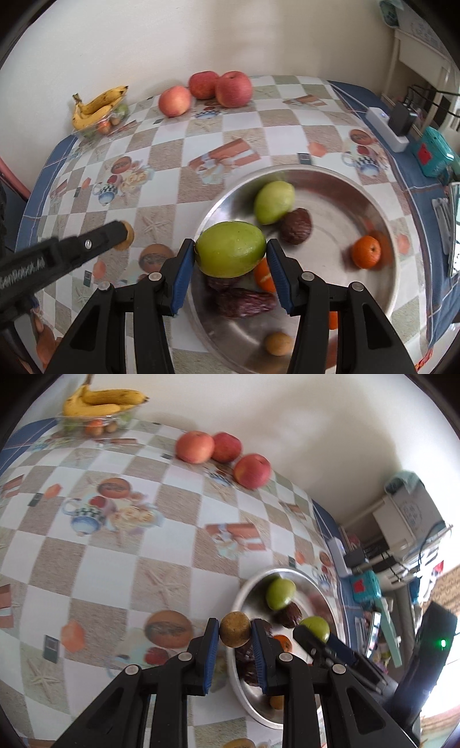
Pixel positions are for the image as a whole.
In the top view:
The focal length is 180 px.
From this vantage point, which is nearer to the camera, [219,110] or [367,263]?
[367,263]

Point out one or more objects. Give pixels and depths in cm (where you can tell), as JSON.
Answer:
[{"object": "small tan fruit", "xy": [277, 343], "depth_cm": 11.2}, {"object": "metal bowl", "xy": [382, 219]}, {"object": "large green fruit", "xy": [230, 249], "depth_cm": 10.5}, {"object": "white power strip", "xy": [387, 128]}, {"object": "teal box", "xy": [431, 156]}]

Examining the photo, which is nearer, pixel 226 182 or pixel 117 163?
pixel 226 182

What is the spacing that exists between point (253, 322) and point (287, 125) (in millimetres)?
280

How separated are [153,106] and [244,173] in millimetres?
337

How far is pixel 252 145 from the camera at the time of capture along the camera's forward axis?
250 mm

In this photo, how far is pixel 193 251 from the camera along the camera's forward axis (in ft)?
0.366

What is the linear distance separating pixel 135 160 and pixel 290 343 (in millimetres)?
344

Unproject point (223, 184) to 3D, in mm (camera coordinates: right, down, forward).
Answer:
(-7, -17, 229)

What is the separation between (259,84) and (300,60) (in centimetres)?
15.1

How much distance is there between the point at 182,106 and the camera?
31.1 cm

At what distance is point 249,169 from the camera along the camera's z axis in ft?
0.763

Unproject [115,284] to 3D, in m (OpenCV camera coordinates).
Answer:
(-0.147, 0.112, 0.174)

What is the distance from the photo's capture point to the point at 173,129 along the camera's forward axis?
30.1 centimetres

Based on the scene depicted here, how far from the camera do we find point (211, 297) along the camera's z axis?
5.96 inches

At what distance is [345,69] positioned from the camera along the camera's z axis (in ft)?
1.077

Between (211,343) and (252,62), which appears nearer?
(211,343)

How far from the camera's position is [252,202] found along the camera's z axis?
0.198m
